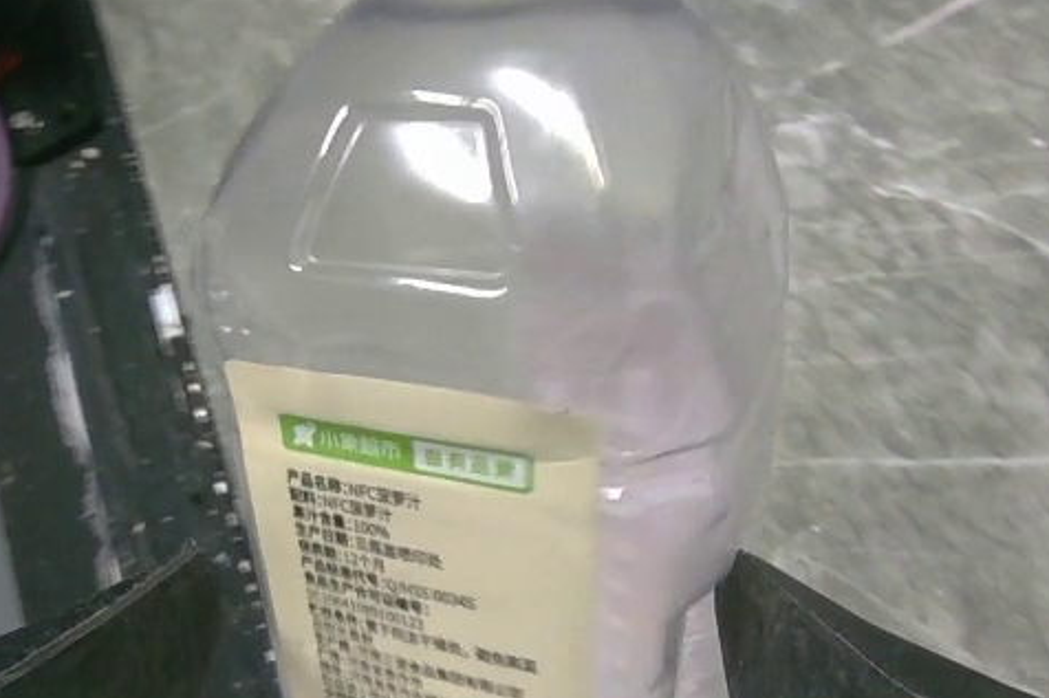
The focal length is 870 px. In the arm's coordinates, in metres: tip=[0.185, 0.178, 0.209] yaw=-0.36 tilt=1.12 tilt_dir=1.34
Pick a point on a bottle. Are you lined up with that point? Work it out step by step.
Bottle: pixel (507, 186)
Where the gripper would land if lowered vertically: (465, 569)
Gap right in the picture ≈ 0.023 m
Gap up in the picture ≈ 0.035 m
Picture right, in the arm's axes = (cos(yaw), sin(yaw)) = (cos(-0.36), sin(-0.36)) = (0.936, -0.352)
Picture up, in the arm's axes = (-sin(yaw), cos(yaw)) = (0.352, 0.936)
Move = gap right × picture right + gap up × picture up = 0.023 × (0.936, -0.352) + 0.035 × (0.352, 0.936) = (0.034, 0.025) m
Target = tip + move = (0.185, 0.178) + (0.034, 0.025) = (0.219, 0.203) m
Length of the move = √(0.034² + 0.025²) = 0.042 m
Lined up (within 0.02 m)? 0.042 ≥ 0.02, so no
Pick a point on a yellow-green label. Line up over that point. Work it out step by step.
Yellow-green label: pixel (404, 454)
Where the gripper would land if lowered vertically: (465, 569)
Gap right in the picture ≈ 0.005 m (measured parallel to the ground, though from here the point appears left of the landing spot)
Gap up in the picture ≈ 0.010 m
Picture right, in the arm's axes = (cos(yaw), sin(yaw)) = (cos(-0.36), sin(-0.36)) = (0.936, -0.352)
Picture up, in the arm's axes = (-sin(yaw), cos(yaw)) = (0.352, 0.936)
Move = gap right × picture right + gap up × picture up = 0.005 × (0.936, -0.352) + 0.010 × (0.352, 0.936) = (0.008, 0.008) m
Target = tip + move = (0.185, 0.178) + (0.008, 0.008) = (0.193, 0.186) m
Length of the move = √(0.008² + 0.008²) = 0.011 m
Lined up before the move (within 0.02 m)? 0.011 < 0.02, so yes
